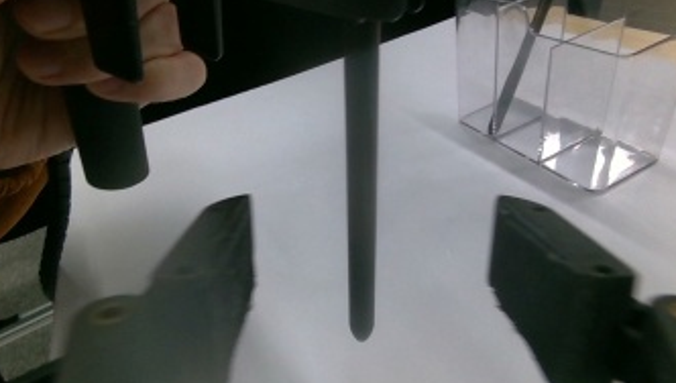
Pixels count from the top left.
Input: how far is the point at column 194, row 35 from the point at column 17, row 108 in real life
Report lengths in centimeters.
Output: 8.1 centimeters
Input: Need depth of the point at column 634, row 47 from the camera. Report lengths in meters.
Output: 0.255 meters
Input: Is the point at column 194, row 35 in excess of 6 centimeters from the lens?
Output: yes
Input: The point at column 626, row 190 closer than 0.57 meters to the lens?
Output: yes
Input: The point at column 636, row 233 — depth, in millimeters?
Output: 233 millimeters
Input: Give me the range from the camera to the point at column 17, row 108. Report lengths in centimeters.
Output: 16.2 centimeters
